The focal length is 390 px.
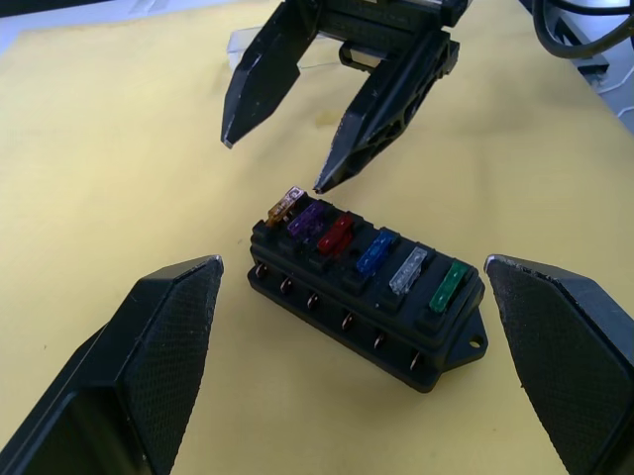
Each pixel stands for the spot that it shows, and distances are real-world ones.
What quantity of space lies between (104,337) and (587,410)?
8.0cm

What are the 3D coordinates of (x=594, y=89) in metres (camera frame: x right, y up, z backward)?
(0.189, 0.100, -0.263)

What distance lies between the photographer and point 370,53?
0.18m

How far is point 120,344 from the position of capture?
0.200ft

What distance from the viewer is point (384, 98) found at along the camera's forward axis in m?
0.15

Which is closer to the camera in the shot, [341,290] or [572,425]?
[572,425]

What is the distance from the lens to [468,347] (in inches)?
6.15

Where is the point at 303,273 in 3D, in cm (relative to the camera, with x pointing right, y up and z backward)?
(-0.6, -1.6, -16.7)

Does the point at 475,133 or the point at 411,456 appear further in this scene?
the point at 475,133

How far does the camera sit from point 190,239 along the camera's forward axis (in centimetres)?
22.3

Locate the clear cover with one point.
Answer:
[238,41]

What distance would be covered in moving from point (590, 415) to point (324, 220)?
125 mm

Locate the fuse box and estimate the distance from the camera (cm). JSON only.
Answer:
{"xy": [368, 297], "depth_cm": 15.3}

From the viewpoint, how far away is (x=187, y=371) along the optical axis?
78mm

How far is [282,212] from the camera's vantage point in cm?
17.9

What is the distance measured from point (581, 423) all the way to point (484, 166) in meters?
0.18

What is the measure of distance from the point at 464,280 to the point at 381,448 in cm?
6.8

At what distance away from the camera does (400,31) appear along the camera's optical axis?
0.539 feet
